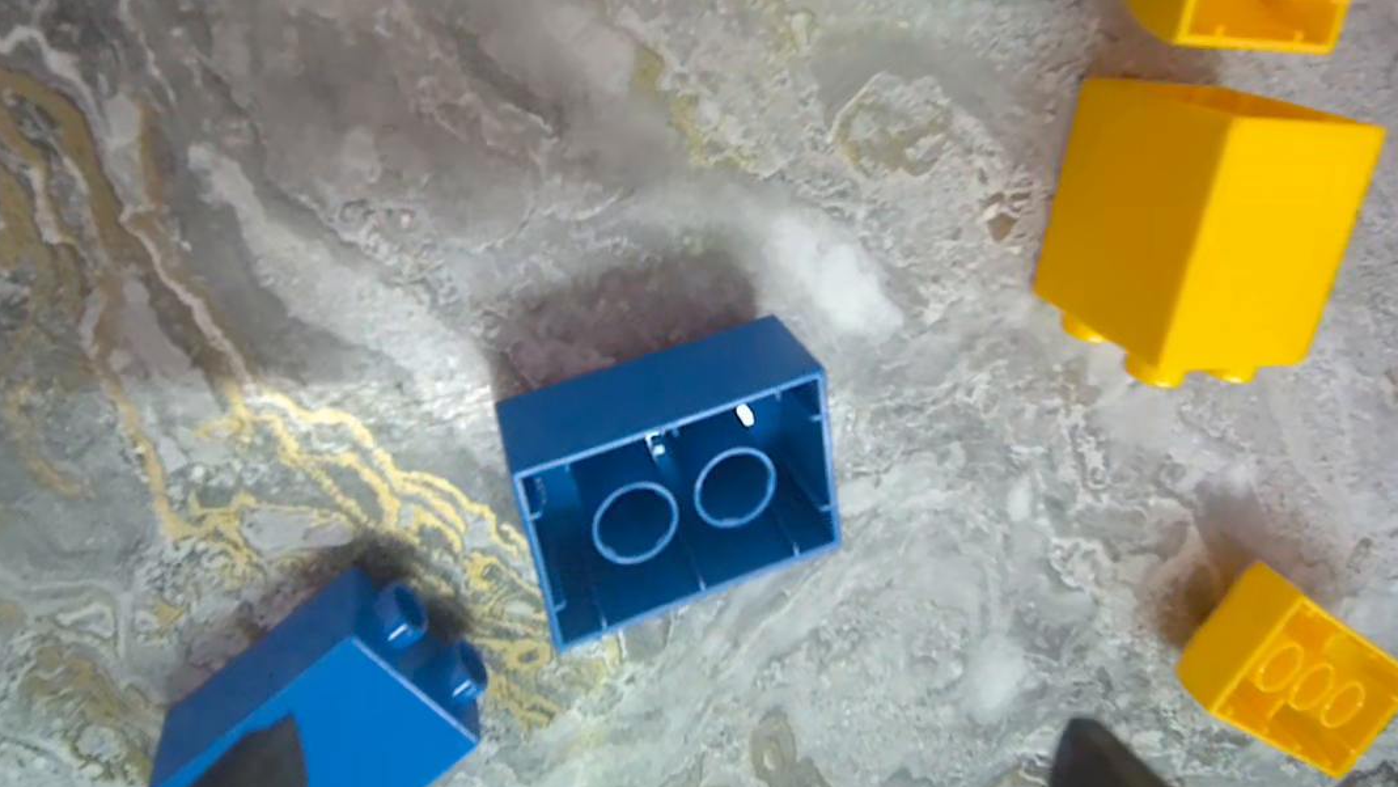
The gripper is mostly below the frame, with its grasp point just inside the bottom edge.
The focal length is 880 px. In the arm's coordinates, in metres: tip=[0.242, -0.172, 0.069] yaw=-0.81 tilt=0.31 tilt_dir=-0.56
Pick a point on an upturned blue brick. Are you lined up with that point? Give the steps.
Upturned blue brick: pixel (669, 478)
Where the gripper would land: (596, 523)
Offset right in the image ≈ 0.013 m
Offset up in the image ≈ 0.002 m
Image right, in the arm's axes = (cos(yaw), sin(yaw)) = (cos(-0.81), sin(-0.81)) = (0.689, -0.724)
Image up, in the arm's axes = (-sin(yaw), cos(yaw)) = (0.724, 0.689)
Move = offset right · image right + offset up · image up = 0.013 · (0.689, -0.724) + 0.002 · (0.724, 0.689) = (0.010, -0.008) m
Goal = tip + move = (0.242, -0.172) + (0.010, -0.008) = (0.252, -0.180) m
Distance to move = √(0.010² + (-0.008)²) = 0.013 m
Lined up (within 0.02 m)? 0.013 < 0.02, so yes
